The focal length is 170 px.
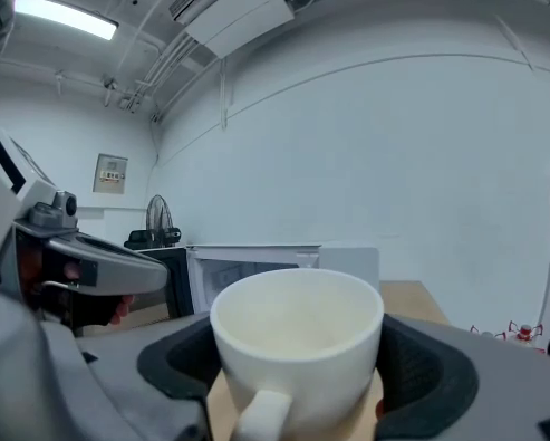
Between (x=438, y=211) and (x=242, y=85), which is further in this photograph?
(x=242, y=85)

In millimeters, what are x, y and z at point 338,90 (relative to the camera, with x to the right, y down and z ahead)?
(378, -840, 886)

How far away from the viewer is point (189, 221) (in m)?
1.718

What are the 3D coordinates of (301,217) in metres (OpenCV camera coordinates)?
(0.159, -0.020, 0.997)

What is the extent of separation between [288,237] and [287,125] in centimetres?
76.3

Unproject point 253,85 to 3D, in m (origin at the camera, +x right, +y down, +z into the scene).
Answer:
(-0.225, -1.214, 1.315)

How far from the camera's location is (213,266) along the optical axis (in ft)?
1.545

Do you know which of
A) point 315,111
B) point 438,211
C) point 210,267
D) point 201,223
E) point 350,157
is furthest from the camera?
point 201,223

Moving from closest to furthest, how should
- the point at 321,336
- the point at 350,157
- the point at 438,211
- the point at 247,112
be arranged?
1. the point at 321,336
2. the point at 438,211
3. the point at 350,157
4. the point at 247,112

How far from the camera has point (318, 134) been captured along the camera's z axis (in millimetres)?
956

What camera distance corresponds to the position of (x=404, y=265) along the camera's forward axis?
664 millimetres

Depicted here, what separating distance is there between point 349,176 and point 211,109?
1640 millimetres

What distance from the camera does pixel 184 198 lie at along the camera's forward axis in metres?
1.787

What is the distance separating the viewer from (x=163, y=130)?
2.372 m

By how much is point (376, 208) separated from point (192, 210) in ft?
5.402

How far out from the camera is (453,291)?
505 millimetres

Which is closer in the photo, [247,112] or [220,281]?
[220,281]

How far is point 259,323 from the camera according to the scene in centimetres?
10.8

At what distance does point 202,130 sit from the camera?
1673 mm

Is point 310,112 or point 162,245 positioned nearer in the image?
point 310,112

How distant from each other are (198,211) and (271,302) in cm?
169.3

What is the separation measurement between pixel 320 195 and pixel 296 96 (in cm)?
77.1

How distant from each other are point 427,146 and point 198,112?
2241 millimetres
